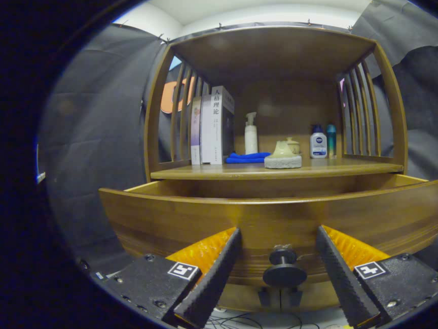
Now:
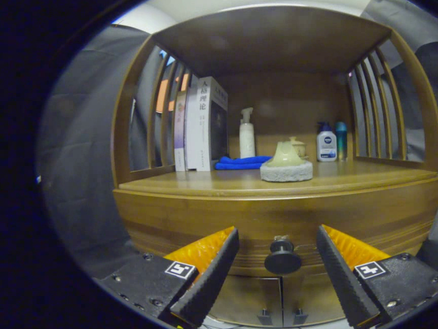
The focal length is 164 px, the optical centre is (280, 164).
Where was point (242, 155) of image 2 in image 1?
[247, 151]
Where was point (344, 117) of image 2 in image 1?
[334, 120]
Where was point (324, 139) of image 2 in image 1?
[316, 139]
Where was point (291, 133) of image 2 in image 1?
[288, 134]
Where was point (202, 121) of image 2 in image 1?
[215, 123]
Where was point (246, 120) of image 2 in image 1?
[250, 123]
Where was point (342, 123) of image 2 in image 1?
[332, 126]
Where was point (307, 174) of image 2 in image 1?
[297, 164]
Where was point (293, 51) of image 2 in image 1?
[291, 63]
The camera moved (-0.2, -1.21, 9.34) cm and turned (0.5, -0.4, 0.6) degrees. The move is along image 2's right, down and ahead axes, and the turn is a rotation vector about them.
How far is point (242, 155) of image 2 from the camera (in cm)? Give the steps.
Same point in image 1: (247, 151)
Lens distortion: small
Corrected for the turn = (247, 151) rotated by (-0.5, 0.4, -0.6) degrees = (248, 153)
Shift in x = 248 - 242 = 6 px, too small to triangulate
Depth by eye ≈ 44.8 cm
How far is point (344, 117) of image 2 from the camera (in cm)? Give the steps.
Same point in image 1: (334, 120)
Lens distortion: too large to triangulate
Depth by eye ≈ 49.5 cm
